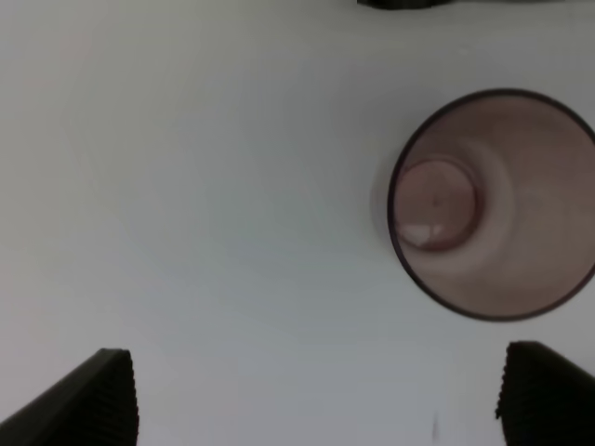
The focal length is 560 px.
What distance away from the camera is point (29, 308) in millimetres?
277

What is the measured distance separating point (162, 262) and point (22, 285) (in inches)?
2.70

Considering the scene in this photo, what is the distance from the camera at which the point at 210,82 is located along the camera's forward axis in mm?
268

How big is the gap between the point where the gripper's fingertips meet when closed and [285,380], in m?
0.16

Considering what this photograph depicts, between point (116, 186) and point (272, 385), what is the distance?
12.3cm

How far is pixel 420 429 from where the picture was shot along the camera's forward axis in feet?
0.91

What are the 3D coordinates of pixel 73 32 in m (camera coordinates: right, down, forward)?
(-0.107, -0.091, 0.268)

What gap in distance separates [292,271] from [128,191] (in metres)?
0.09

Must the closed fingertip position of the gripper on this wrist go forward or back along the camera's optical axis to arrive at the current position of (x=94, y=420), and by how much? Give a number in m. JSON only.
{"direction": "back", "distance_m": 0.024}

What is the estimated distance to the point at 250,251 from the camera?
27.3 centimetres

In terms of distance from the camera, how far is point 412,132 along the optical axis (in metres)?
0.27

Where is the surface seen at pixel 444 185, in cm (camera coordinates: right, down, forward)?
(6.8, -2.0, 27.0)

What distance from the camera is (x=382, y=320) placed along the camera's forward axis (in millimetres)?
274

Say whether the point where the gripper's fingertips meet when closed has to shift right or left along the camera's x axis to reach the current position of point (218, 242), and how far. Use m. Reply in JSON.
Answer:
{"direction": "left", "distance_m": 0.044}

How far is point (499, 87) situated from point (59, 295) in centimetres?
23.3

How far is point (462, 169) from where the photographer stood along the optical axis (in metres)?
0.27

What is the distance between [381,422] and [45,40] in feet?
0.80

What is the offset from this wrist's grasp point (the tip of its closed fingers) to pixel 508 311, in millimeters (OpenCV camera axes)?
(61, -3, 54)

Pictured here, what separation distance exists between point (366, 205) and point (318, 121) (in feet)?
0.15

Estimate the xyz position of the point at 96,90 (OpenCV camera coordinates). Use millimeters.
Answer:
(-98, -64, 269)

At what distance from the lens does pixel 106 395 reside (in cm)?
10.4

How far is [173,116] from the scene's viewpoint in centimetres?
27.0
